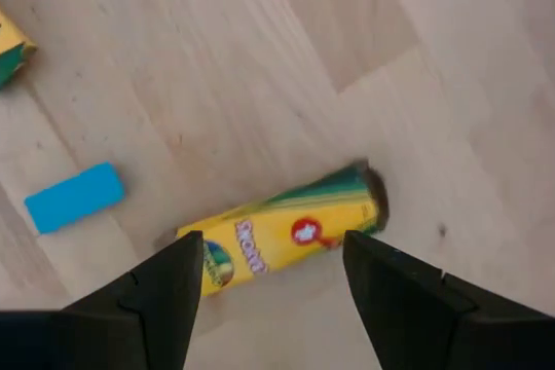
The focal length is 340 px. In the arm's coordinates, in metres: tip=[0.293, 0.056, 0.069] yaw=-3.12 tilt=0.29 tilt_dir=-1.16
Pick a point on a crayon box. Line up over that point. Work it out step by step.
Crayon box: at (286, 238)
Where the gripper would land: (276, 216)
Offset right in the image ≈ 0.005 m
Offset up in the image ≈ -0.011 m
Image right, in the arm's axes = (cos(yaw), sin(yaw)) = (cos(-3.12), sin(-3.12)) = (-1.000, -0.022)
Image up, in the arm's axes = (-sin(yaw), cos(yaw)) = (0.022, -1.000)
Move = offset right · image right + offset up · image up = 0.005 · (-1.000, -0.022) + (-0.011) · (0.022, -1.000) = (-0.005, 0.011) m
Target = tip + move = (0.293, 0.056) + (-0.005, 0.011) = (0.288, 0.067) m
Length of the move = √((-0.005)² + 0.011²) = 0.012 m
Lined up before moving (within 0.02 m)? 0.012 < 0.02, so yes
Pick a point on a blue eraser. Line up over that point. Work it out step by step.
Blue eraser: at (75, 197)
Where the gripper would land: (276, 216)
Offset right in the image ≈ -0.106 m
Offset up in the image ≈ 0.007 m
Image right, in the arm's axes = (cos(yaw), sin(yaw)) = (cos(-3.12), sin(-3.12)) = (-1.000, -0.022)
Image up, in the arm's axes = (-sin(yaw), cos(yaw)) = (0.022, -1.000)
Move = offset right · image right + offset up · image up = -0.106 · (-1.000, -0.022) + 0.007 · (0.022, -1.000) = (0.106, -0.005) m
Target = tip + move = (0.293, 0.056) + (0.106, -0.005) = (0.399, 0.051) m
Length of the move = √(0.106² + (-0.005)²) = 0.106 m
Lined up before moving (within 0.02 m)? 0.106 ≥ 0.02, so no
